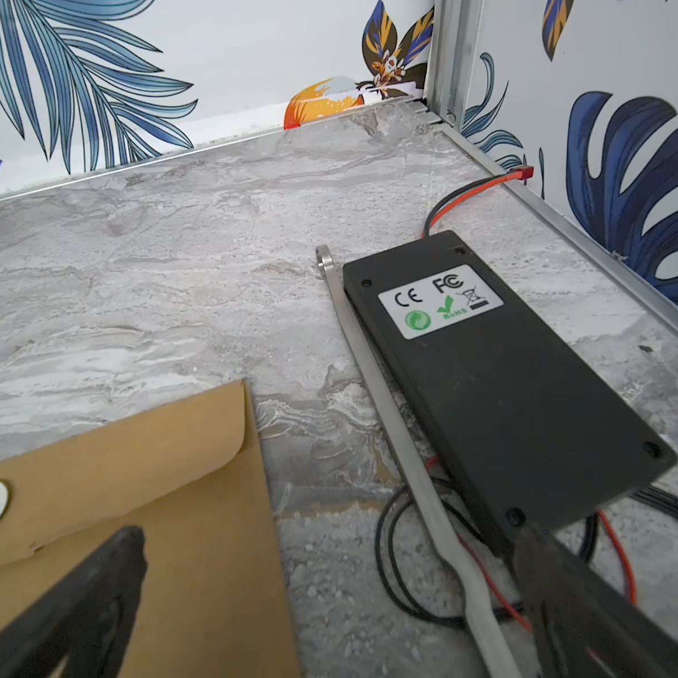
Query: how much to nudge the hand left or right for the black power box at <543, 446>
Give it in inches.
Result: Right by 3.1 inches.
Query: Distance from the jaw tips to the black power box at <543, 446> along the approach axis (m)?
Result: 0.047 meters.
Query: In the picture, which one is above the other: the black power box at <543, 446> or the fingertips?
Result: The black power box at <543, 446>.
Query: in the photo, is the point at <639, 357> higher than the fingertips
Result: Yes.
